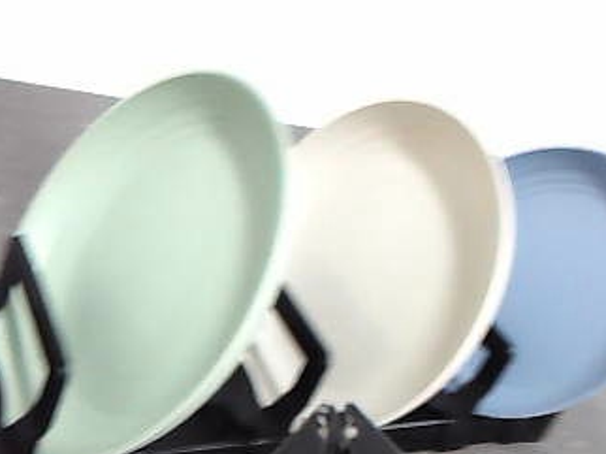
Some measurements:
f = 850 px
Camera distance of the spot at <590, 404>?
Answer:
Approximately 64.3 cm
Camera distance of the spot at <414, 419>?
Answer:
Approximately 51.7 cm
Camera distance of the spot at <127, 142>?
Answer:
Approximately 47.0 cm
Camera distance of the spot at <17, 238>?
Answer:
Approximately 43.9 cm
